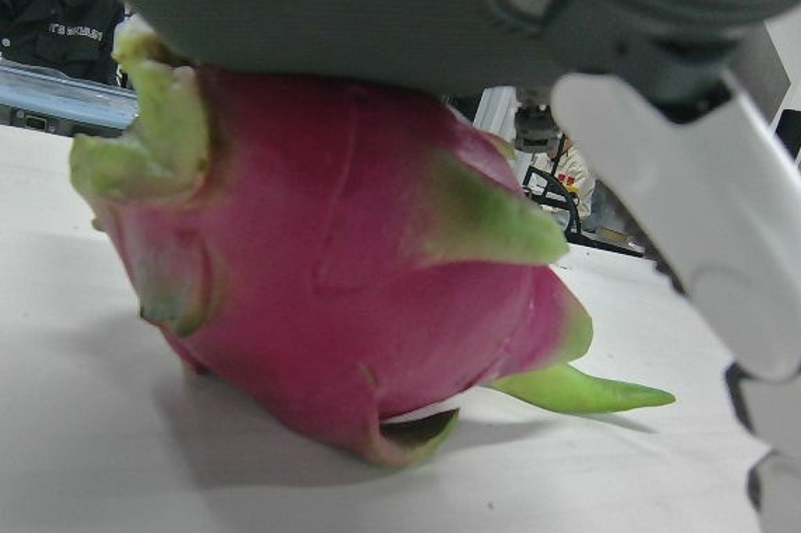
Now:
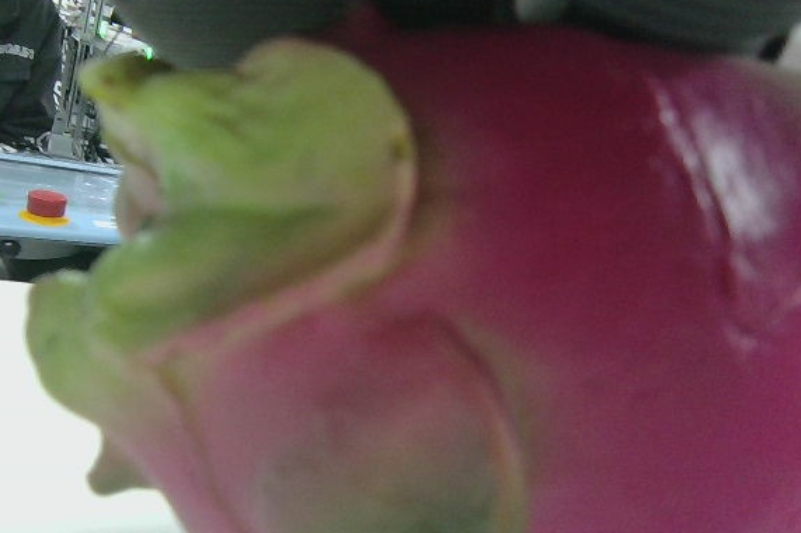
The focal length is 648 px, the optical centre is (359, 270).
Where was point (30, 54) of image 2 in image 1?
[98, 36]
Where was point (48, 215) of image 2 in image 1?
hidden
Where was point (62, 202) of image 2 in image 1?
hidden
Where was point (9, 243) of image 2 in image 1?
hidden
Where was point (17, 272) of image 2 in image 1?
hidden
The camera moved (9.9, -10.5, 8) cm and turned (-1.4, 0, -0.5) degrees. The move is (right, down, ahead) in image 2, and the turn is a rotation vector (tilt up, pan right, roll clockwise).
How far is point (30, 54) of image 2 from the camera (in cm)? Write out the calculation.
Same point in image 1: (98, 36)
Lens distortion: small
Corrected for the turn = (98, 36) rotated by (1.4, 0, 0.5) degrees = (98, 16)
Shift in x = 98 - 30 = 68 px
Pixels from centre = 98 - 359 = -261 px
Depth = (focal length × move right - pixels from centre × move ahead) / shift = (648 × 9.9 - (-261) × 8) / 68 = (6415.2 - (-2088)) / 68 = 8503.2 / 68 = 125.0 cm
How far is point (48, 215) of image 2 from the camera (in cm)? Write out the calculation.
Same point in image 1: hidden, so can't triangulate
Depth by eye ≈ 51.0 cm
